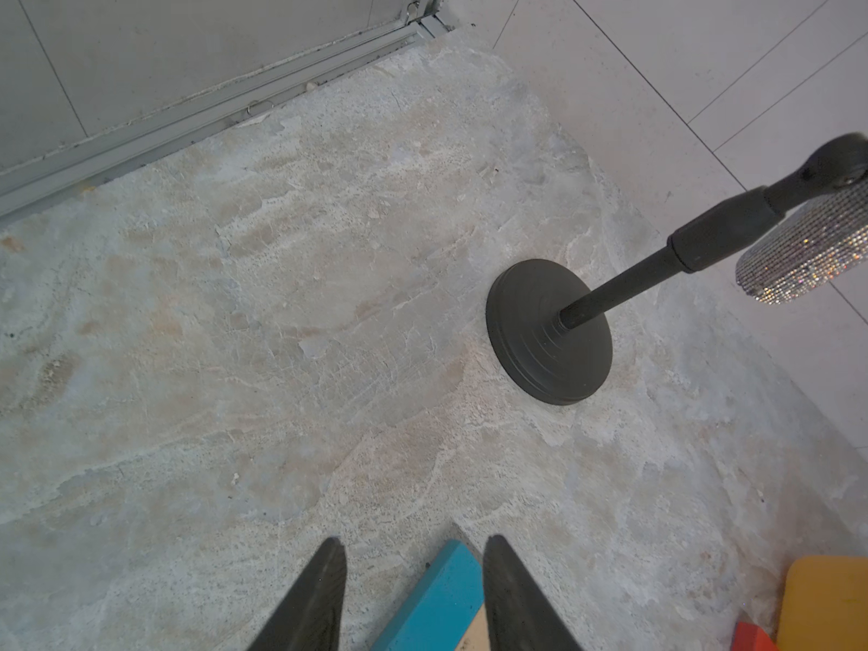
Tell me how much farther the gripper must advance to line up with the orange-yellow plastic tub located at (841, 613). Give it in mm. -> 83 mm
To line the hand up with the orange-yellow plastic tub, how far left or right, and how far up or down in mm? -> 297 mm right; 184 mm down
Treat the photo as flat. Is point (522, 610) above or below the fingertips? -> below
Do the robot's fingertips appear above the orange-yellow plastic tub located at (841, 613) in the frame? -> yes
